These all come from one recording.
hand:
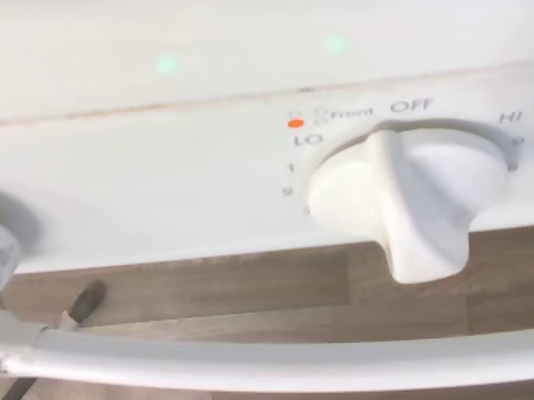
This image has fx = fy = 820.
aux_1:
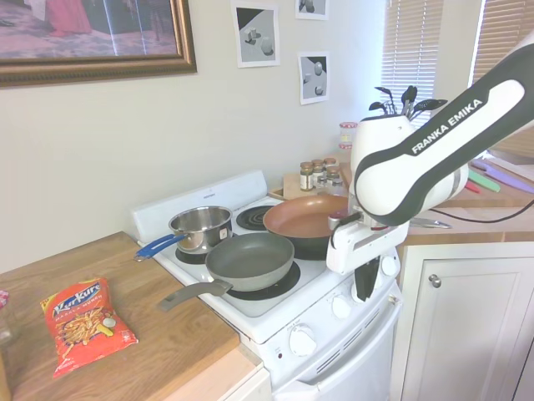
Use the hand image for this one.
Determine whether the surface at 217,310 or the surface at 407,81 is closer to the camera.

The surface at 407,81

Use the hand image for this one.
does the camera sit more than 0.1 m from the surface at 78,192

Yes

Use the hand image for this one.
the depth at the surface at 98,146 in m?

0.189 m

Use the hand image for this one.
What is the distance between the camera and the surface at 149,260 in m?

0.253 m

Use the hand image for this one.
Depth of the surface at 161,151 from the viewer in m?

0.192 m

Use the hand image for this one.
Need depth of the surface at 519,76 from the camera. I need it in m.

0.178 m

